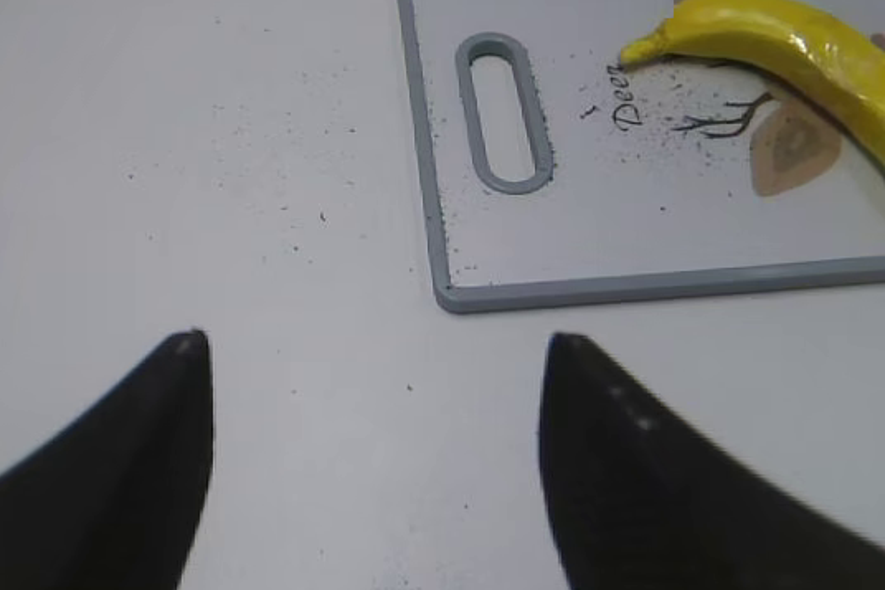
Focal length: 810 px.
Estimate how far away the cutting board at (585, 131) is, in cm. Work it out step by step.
Physical span ≈ 20.5 cm
Endpoints: (417, 145), (815, 112)
Span in the image = √((815 - 417)² + (145 - 112)²) = 399 px
Distance from the camera = focal length × physical span / span in the image = 810 × 20.5 / 399 = 41.6 cm
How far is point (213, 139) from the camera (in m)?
0.441
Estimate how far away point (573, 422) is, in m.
0.118
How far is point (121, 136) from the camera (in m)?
0.447
